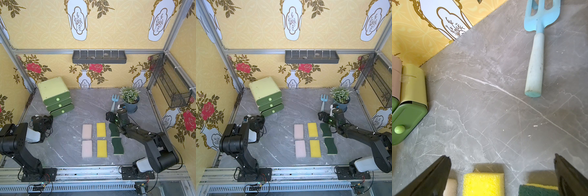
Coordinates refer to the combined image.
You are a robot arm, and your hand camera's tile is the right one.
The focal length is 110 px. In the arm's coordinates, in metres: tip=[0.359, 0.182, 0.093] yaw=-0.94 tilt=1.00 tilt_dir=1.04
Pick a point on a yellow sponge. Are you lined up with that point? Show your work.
Yellow sponge: pixel (483, 184)
Going straight down, the gripper lands at: (531, 157)
Gap right in the picture ≈ -0.073 m
Gap up in the picture ≈ -0.036 m
Picture right, in the arm's axes = (cos(yaw), sin(yaw)) = (cos(-0.94), sin(-0.94)) = (0.590, -0.808)
Picture up, in the arm's axes = (-sin(yaw), cos(yaw)) = (0.808, 0.590)
Move = gap right * picture right + gap up * picture up = -0.073 * (0.590, -0.808) + (-0.036) * (0.808, 0.590) = (-0.072, 0.038) m
New position = tip + move = (0.359, 0.182) + (-0.072, 0.038) = (0.287, 0.220) m
Distance to move = sqrt((-0.072)^2 + 0.038^2) = 0.081 m
Lined up (within 0.02 m)? 0.081 >= 0.02, so no
